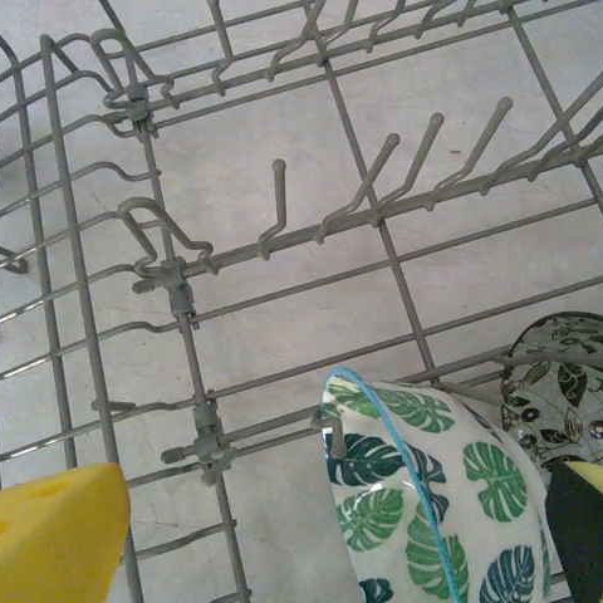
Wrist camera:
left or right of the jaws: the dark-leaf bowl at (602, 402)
right
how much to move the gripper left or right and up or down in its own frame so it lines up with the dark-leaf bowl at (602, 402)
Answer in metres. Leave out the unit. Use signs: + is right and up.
0.121, -0.066
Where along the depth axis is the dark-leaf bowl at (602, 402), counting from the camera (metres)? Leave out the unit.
0.221
